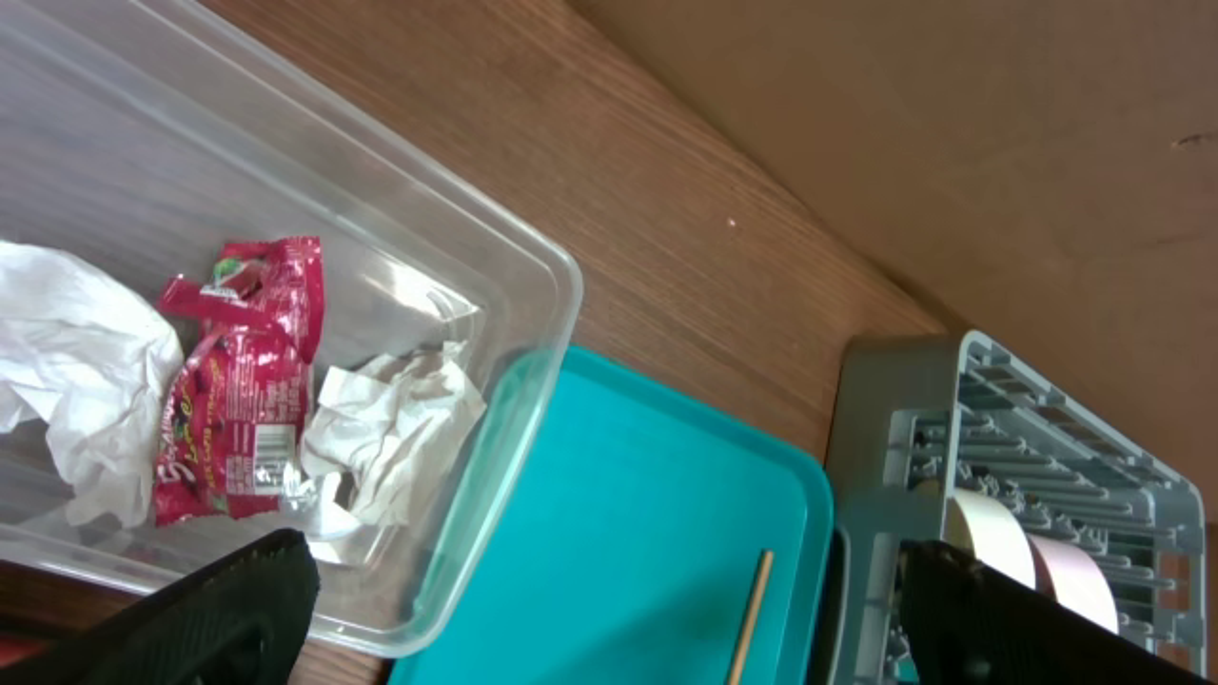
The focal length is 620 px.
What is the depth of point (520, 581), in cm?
36.8
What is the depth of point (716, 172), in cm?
49.2
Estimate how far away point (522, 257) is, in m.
0.30
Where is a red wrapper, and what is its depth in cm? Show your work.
Position in the image: (238, 406)
Edge pixels: (235, 517), (243, 245)
Span in pixels = √((243 − 235)² + (517 − 245)²) = 272 px
Real span ≈ 12.4 cm
Distance = focal length × real span / span in pixels = 620 × 12.4 / 272 = 28.3 cm
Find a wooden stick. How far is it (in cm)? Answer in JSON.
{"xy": [767, 554], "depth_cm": 47.0}
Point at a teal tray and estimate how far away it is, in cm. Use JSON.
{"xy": [661, 491], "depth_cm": 42.7}
